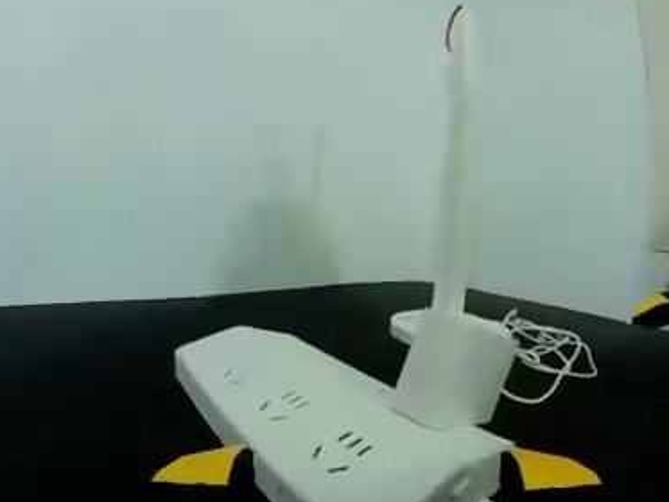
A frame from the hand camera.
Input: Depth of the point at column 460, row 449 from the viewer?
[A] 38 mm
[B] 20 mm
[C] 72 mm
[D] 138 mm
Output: D
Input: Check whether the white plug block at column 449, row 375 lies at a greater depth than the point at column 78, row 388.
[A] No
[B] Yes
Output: A
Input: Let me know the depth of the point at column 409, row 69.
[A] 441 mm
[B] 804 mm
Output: B
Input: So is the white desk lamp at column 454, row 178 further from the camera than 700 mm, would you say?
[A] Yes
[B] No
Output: B
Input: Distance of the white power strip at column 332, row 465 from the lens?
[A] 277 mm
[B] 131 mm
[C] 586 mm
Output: B
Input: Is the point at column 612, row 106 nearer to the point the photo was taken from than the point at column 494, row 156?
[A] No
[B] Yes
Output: B
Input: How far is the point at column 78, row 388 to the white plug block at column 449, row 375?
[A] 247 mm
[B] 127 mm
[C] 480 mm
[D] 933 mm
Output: A
